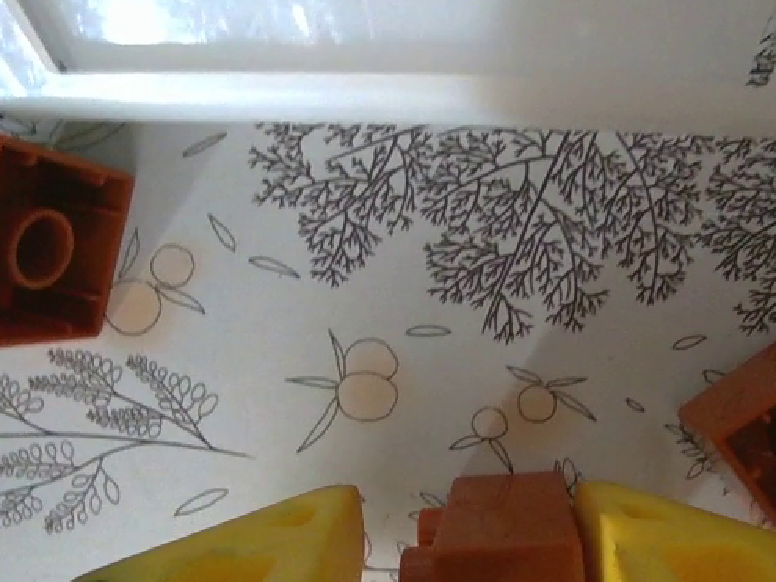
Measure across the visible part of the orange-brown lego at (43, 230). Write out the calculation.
Real span ≈ 3.2 cm
Opposite edges: (43, 148), (43, 341)
Span in the image = 341 − 148 = 193 px
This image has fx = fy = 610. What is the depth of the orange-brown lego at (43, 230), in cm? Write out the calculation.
Distance from the camera = focal length × real span / span in the image = 610 × 3.2 / 193 = 10.1 cm
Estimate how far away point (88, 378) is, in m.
0.115
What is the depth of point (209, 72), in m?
0.078
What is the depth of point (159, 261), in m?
0.114
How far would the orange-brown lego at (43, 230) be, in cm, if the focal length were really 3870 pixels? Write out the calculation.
Distance from the camera = focal length × real span / span in the image = 3870 × 3.2 / 193 = 64.2 cm
